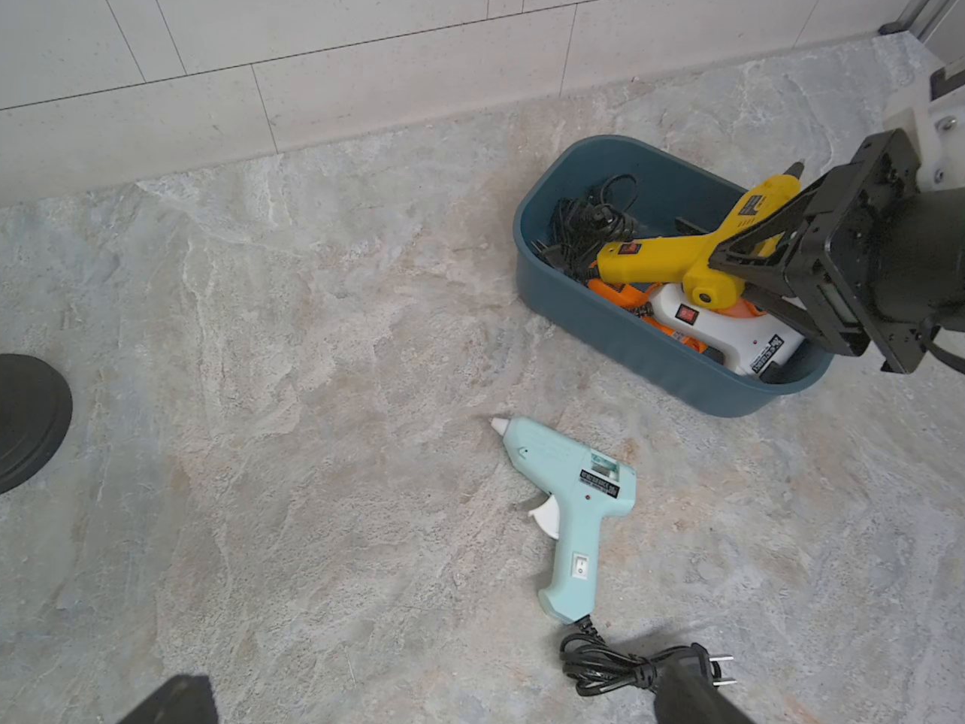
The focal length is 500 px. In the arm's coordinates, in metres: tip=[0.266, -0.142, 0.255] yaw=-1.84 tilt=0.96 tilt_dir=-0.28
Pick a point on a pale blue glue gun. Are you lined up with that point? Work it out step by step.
Pale blue glue gun: at (587, 482)
Going straight down, the gripper lands at: (434, 692)
Error right in the picture ≈ 0.104 m
Error up in the picture ≈ 0.118 m
Picture right, in the arm's axes = (cos(yaw), sin(yaw)) = (cos(-1.84), sin(-1.84)) = (-0.266, -0.964)
Picture up, in the arm's axes = (-sin(yaw), cos(yaw)) = (0.964, -0.266)
Move = error right × picture right + error up × picture up = 0.104 × (-0.266, -0.964) + 0.118 × (0.964, -0.266) = (0.086, -0.132) m
Goal = tip + move = (0.266, -0.142) + (0.086, -0.132) = (0.352, -0.274) m
Distance to move = √(0.086² + (-0.132)²) = 0.158 m
Lined up (within 0.02 m)? 0.158 ≥ 0.02, so no
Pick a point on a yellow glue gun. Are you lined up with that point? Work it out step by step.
Yellow glue gun: at (667, 259)
Going straight down, the gripper lands at: (434, 692)
Error right in the picture ≈ 0.173 m
Error up in the picture ≈ 0.265 m
Picture right, in the arm's axes = (cos(yaw), sin(yaw)) = (cos(-1.84), sin(-1.84)) = (-0.266, -0.964)
Picture up, in the arm's axes = (-sin(yaw), cos(yaw)) = (0.964, -0.266)
Move = error right × picture right + error up × picture up = 0.173 × (-0.266, -0.964) + 0.265 × (0.964, -0.266) = (0.209, -0.237) m
Goal = tip + move = (0.266, -0.142) + (0.209, -0.237) = (0.475, -0.379) m
Distance to move = √(0.209² + (-0.237)²) = 0.316 m
Lined up (within 0.02 m)? 0.316 ≥ 0.02, so no
